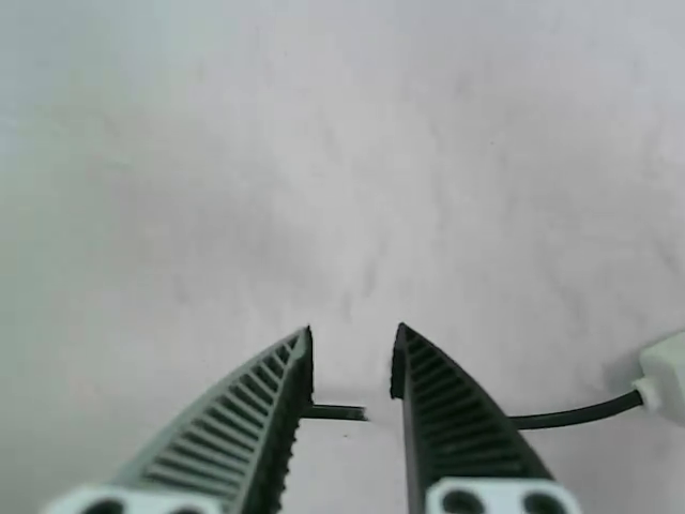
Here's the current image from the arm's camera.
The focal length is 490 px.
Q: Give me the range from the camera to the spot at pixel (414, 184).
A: 17.4 cm
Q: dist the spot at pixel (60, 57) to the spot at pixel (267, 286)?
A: 11.1 cm
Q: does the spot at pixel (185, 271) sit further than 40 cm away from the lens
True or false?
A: False
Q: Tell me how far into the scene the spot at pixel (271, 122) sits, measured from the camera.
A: 17.4 cm
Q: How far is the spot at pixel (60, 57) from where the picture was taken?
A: 17.6 cm
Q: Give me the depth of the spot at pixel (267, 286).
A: 17.6 cm
